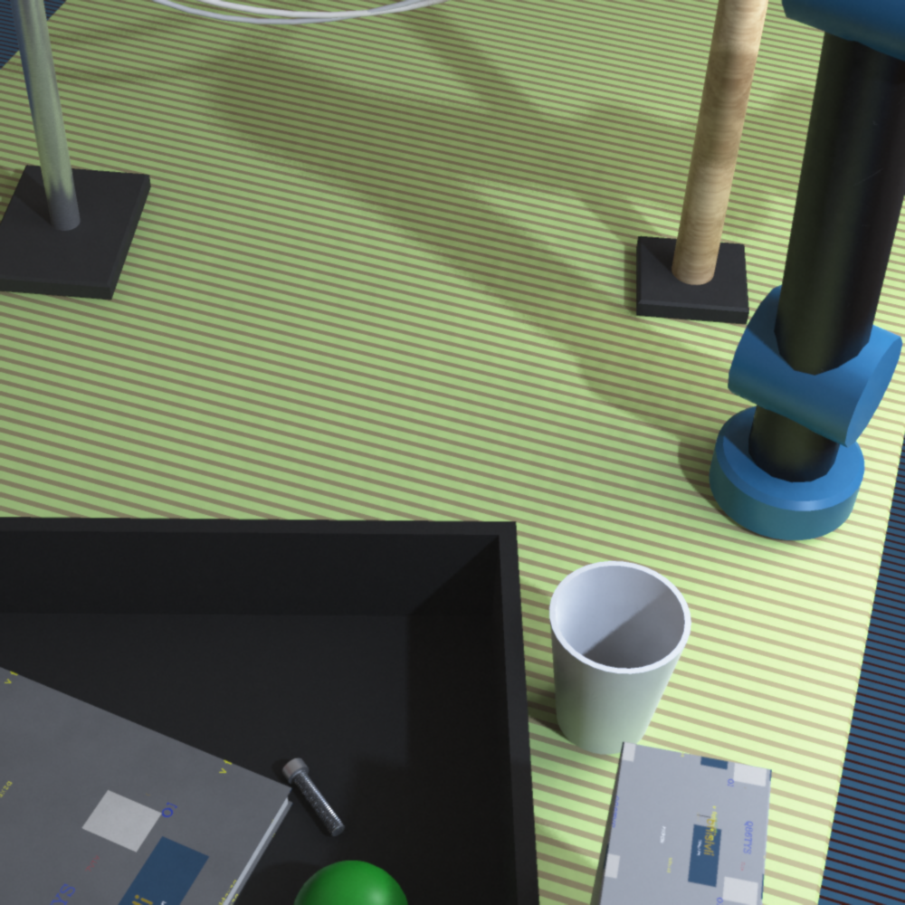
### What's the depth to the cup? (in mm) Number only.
868

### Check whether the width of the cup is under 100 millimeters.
Yes.

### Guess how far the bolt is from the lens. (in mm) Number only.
823

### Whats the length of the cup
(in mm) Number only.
104

